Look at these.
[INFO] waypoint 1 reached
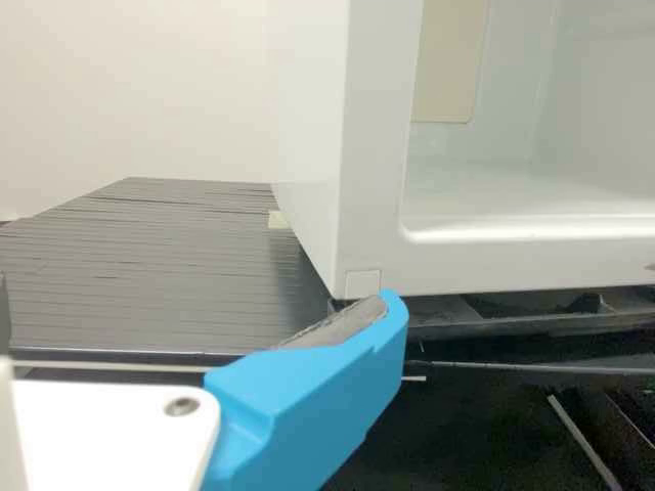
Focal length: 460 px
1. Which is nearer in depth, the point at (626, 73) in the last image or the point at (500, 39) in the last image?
Between the point at (626, 73) in the last image and the point at (500, 39) in the last image, the one more in the foreground is the point at (626, 73) in the last image.
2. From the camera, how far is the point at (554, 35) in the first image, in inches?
Seen from the camera, the point at (554, 35) in the first image lies at a depth of 17.3 inches.
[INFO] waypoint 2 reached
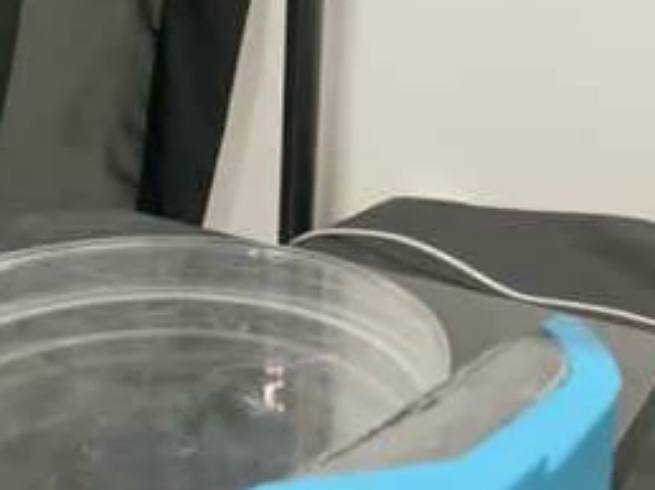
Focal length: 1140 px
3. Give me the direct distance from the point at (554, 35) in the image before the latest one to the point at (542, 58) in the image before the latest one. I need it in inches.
Between the point at (554, 35) in the image before the latest one and the point at (542, 58) in the image before the latest one, the distance is 0.9 inches.
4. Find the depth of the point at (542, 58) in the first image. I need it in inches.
From where the picture was taken, the point at (542, 58) in the first image is about 17.6 inches away.
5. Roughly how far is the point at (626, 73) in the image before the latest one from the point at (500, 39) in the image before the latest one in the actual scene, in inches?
Going straight from the point at (626, 73) in the image before the latest one to the point at (500, 39) in the image before the latest one covers 4.8 inches.
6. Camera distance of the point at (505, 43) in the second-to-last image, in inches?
The range from the camera to the point at (505, 43) in the second-to-last image is 17.4 inches.
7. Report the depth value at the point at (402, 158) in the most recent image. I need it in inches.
The depth of the point at (402, 158) in the most recent image is 44.2 inches.
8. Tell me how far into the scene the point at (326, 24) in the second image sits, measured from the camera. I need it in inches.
From where the picture was taken, the point at (326, 24) in the second image is about 44.0 inches away.
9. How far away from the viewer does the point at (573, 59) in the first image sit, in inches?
In camera coordinates, the point at (573, 59) in the first image has a depth of 16.6 inches.
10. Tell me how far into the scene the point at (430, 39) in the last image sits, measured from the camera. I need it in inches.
From the look of it, the point at (430, 39) in the last image is 42.1 inches from the camera.
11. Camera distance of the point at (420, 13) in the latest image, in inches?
The point at (420, 13) in the latest image lies at roughly 42.0 inches from the camera.
